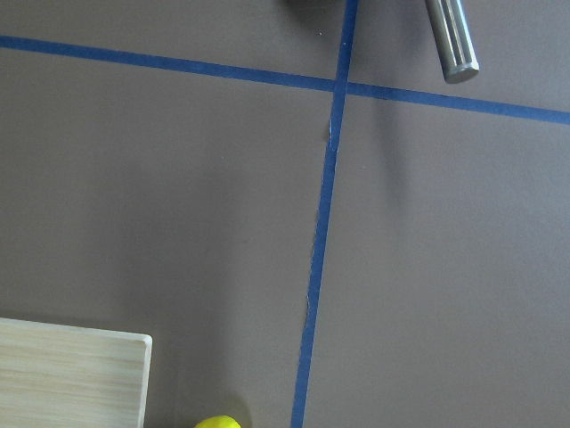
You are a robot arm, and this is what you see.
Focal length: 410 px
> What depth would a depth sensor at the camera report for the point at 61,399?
Roughly 33.2 centimeters
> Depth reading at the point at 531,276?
Roughly 35.6 centimeters
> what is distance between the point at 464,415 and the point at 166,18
Roughly 42.2 centimeters
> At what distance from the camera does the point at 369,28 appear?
Roughly 35.1 centimeters
